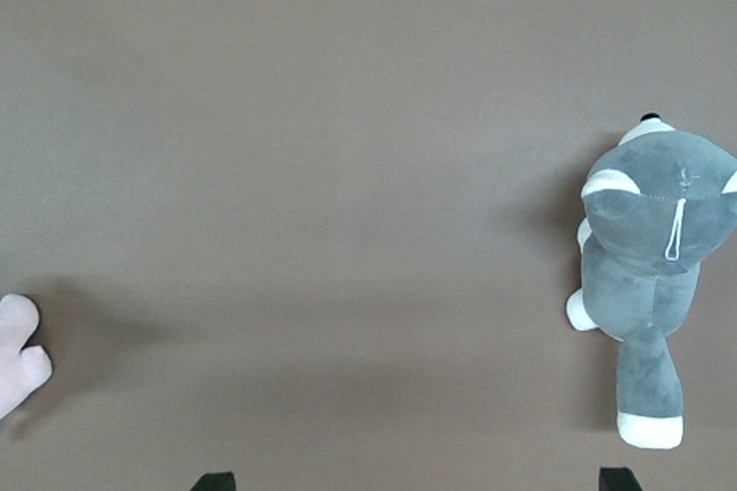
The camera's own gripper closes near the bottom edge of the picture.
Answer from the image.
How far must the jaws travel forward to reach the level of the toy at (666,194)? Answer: Around 283 millimeters
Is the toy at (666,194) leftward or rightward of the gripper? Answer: Right
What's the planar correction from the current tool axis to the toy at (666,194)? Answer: Right 161 millimeters; up 72 millimeters
